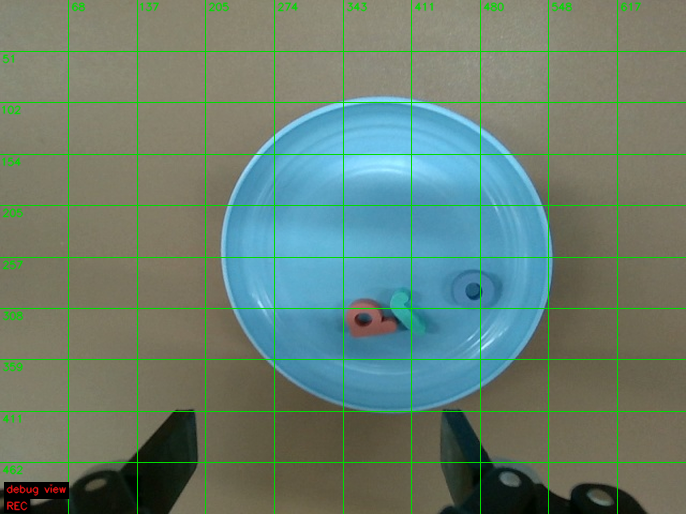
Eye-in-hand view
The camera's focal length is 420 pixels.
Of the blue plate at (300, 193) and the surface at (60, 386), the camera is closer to the blue plate at (300, 193).
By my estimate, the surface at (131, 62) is 10.3 inches from the camera.
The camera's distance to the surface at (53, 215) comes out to 12.0 inches.
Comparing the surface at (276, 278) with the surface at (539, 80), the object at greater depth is the surface at (276, 278).
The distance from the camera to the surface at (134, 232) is 11.7 inches.
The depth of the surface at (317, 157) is 9.9 inches.
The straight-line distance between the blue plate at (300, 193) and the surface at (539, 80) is 6.0 inches.
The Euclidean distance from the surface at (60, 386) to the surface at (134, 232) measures 6.6 inches.
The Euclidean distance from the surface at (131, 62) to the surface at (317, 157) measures 5.4 inches.
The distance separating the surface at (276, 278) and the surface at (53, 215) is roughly 7.0 inches.
